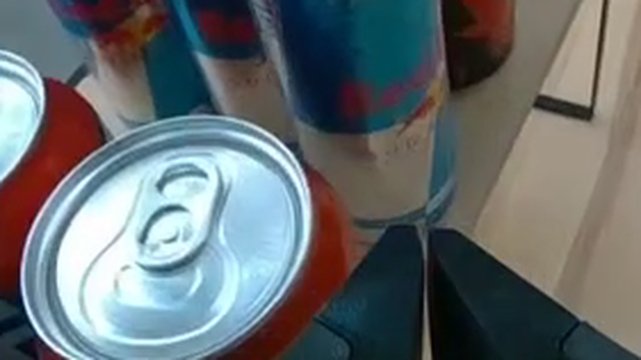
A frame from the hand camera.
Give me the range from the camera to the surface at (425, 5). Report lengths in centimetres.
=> 18.9 centimetres from the camera.
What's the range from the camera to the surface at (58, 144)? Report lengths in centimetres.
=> Close to 16.5 centimetres.
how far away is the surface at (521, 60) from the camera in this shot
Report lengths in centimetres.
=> About 30.7 centimetres from the camera.
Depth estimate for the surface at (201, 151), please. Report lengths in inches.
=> About 5.8 inches from the camera.
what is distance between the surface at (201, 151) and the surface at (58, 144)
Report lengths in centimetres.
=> Around 3.8 centimetres, point to point.
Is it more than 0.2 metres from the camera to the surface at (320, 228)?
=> no
